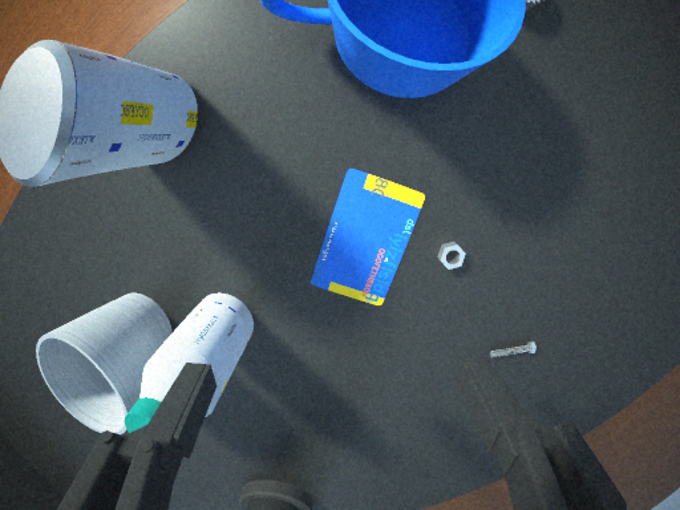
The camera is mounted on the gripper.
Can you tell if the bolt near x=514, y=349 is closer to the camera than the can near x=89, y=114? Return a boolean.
False
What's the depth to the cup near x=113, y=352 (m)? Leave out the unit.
0.174
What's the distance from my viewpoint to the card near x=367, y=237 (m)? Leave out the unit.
0.223
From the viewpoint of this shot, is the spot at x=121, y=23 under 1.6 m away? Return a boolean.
True
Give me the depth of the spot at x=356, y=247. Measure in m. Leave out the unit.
0.225
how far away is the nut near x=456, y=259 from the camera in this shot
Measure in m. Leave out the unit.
0.222
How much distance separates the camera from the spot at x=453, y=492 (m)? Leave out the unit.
0.317
